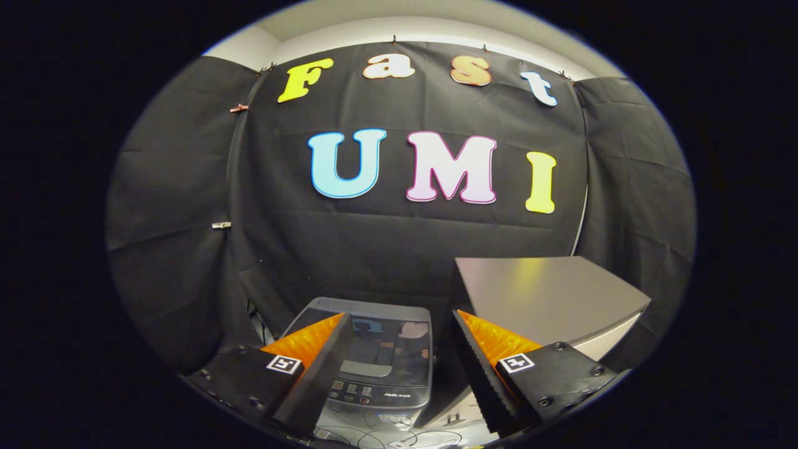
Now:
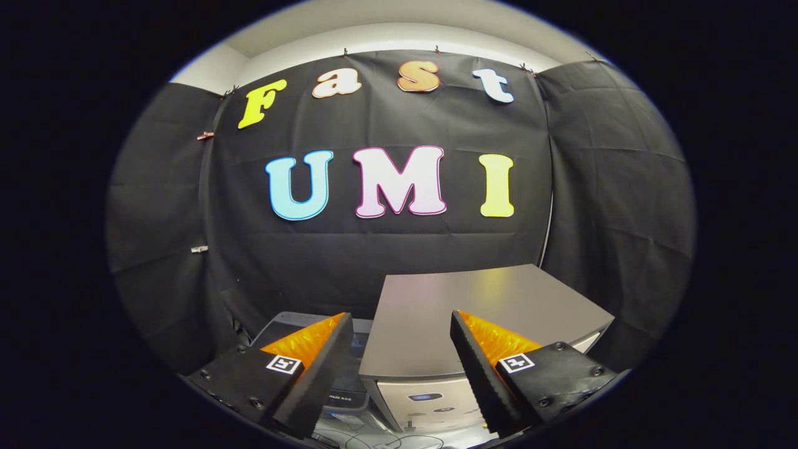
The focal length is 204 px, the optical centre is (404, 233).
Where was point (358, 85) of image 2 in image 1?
[411, 70]
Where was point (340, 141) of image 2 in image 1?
[393, 122]
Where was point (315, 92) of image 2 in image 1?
[366, 73]
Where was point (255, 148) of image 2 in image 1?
[297, 122]
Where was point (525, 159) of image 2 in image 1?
[566, 161]
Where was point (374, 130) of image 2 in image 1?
[430, 114]
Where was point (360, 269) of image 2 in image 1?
[403, 254]
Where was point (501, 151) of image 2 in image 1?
[546, 150]
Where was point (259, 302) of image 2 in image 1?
[283, 286]
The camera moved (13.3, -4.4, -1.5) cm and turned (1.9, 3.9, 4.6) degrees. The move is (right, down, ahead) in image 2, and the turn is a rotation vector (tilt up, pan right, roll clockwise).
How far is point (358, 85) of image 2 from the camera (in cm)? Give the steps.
In image 1: (411, 70)
Lens distortion: too large to triangulate
Estimated depth ≈ 66.8 cm
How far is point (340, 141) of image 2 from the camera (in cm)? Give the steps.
In image 1: (393, 122)
Lens distortion: too large to triangulate
Estimated depth ≈ 72.4 cm
